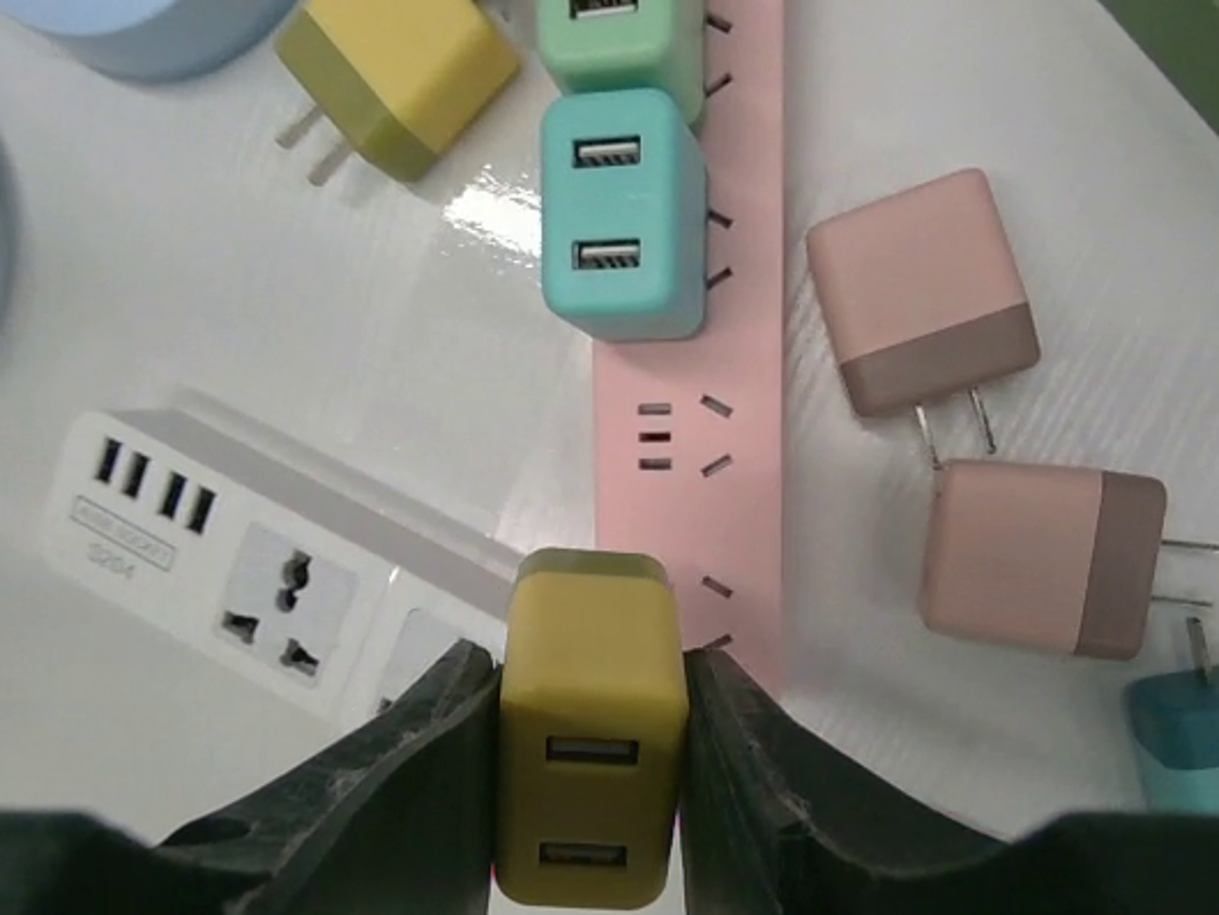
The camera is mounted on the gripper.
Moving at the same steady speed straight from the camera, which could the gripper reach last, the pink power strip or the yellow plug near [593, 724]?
the pink power strip
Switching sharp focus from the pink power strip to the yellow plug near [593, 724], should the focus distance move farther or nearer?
nearer
